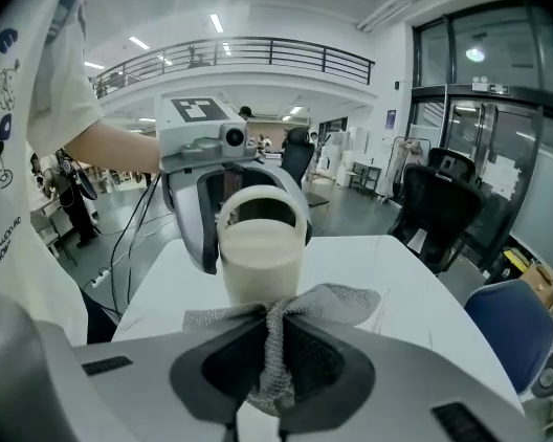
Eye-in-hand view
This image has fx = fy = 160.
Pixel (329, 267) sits 0.34 meters from the camera.
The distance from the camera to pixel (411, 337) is 0.17 meters.
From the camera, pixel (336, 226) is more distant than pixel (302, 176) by 0.89 meters.
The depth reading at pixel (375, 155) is 3.39 meters.
